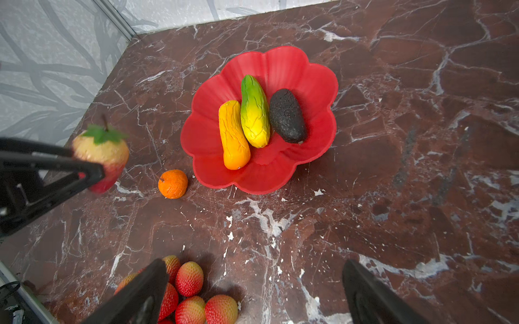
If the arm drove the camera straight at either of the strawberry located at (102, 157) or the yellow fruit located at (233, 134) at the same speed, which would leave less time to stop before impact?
the strawberry

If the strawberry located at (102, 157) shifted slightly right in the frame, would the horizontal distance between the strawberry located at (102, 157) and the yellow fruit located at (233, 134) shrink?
yes

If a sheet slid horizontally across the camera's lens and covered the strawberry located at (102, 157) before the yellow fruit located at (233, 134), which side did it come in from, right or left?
left

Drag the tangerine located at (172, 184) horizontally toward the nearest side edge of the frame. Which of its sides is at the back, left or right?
right

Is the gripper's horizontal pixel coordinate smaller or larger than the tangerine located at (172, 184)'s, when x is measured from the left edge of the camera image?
larger

